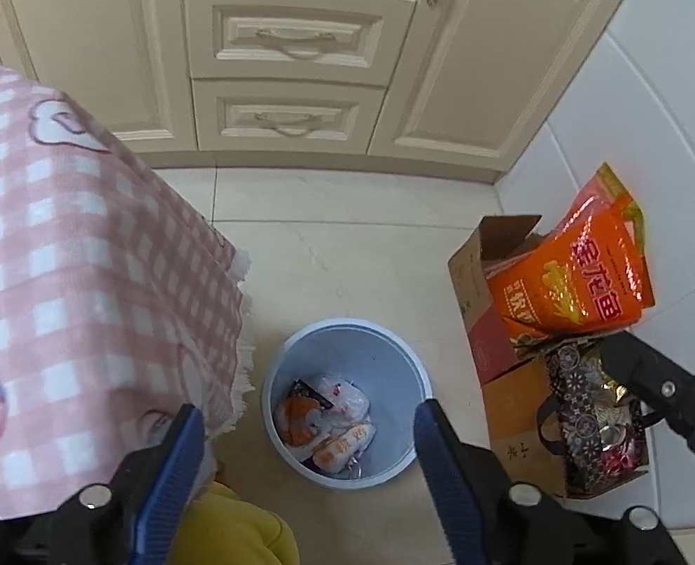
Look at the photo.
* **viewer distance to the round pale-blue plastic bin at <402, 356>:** 64.5 centimeters.
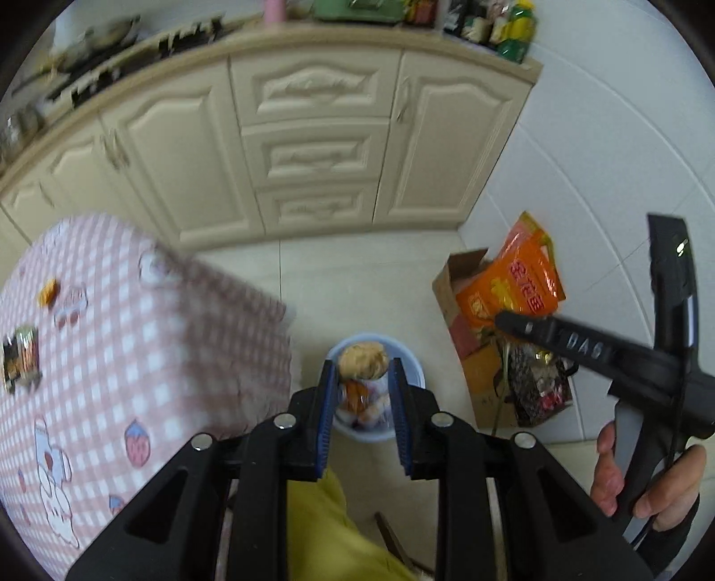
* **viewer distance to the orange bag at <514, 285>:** 72.5 centimeters.
